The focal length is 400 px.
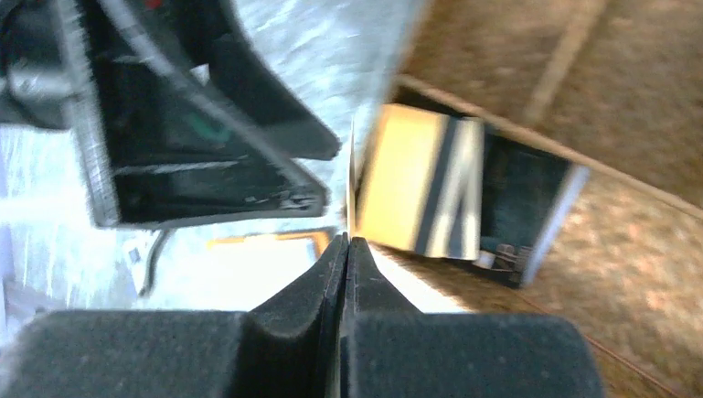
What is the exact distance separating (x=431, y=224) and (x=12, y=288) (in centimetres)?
79.7

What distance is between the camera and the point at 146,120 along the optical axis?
150 mm

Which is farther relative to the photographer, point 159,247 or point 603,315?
point 159,247

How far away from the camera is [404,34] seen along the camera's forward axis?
28.7 cm

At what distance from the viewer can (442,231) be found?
24.5 centimetres

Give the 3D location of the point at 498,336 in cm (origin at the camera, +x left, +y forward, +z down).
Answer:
(-1.2, 3.2, 1.1)

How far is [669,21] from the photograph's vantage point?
0.679 ft

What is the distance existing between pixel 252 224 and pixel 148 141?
0.789ft

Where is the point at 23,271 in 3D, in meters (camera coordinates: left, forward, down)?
(0.550, 0.679, 0.121)

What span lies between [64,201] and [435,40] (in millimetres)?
575

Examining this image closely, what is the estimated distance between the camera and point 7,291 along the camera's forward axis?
71.2 centimetres

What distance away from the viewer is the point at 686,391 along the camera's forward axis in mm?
221

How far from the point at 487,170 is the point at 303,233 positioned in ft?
0.570

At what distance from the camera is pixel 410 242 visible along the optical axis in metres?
0.255

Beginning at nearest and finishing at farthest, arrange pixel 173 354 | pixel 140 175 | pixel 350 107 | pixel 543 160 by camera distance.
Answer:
1. pixel 173 354
2. pixel 140 175
3. pixel 543 160
4. pixel 350 107

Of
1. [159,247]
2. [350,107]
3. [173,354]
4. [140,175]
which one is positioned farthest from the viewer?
[159,247]

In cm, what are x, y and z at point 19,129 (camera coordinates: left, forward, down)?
(51.5, 62.6, -10.8)

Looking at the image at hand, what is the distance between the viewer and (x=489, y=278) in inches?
10.19

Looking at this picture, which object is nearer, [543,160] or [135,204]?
[135,204]

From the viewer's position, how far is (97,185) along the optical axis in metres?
0.143

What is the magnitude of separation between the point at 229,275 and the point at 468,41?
316mm

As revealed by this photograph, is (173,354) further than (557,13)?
No

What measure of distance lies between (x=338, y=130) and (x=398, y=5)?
10.4 cm
